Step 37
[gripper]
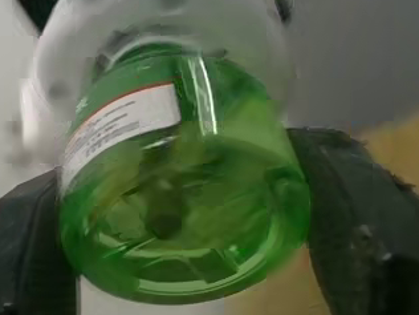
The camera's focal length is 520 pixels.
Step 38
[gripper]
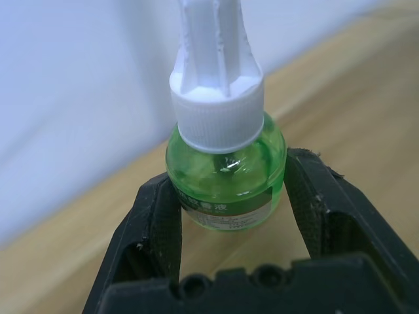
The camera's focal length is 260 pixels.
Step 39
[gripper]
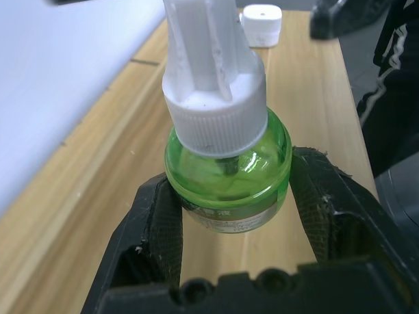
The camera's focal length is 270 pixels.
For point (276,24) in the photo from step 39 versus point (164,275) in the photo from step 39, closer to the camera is point (164,275) in the photo from step 39.
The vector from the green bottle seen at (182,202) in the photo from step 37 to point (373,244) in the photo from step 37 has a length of 0.029 metres.
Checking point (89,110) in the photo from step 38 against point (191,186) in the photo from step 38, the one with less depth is point (191,186) in the photo from step 38.
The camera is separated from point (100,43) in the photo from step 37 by 0.112 metres.
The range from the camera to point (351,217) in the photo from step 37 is 0.074 metres.
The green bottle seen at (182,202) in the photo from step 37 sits 0.084 metres from the camera.
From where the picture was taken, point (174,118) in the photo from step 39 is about 0.070 metres away.
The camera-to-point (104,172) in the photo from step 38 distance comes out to 0.201 metres.
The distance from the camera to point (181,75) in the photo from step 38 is 0.064 metres.
